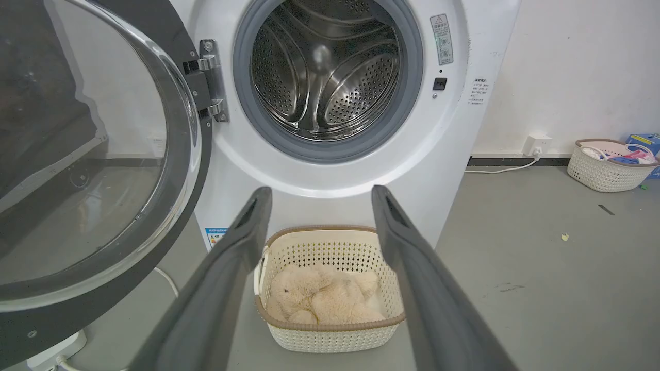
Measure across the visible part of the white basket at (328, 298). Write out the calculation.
True size ≈ 25.6 cm
Opposite edges: (325, 226), (331, 352)
Apparent size = √((331 - 325)² + (352 - 226)²) = 126 px
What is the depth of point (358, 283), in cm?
56.0
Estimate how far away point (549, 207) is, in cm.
92.4
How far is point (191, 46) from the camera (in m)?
0.37
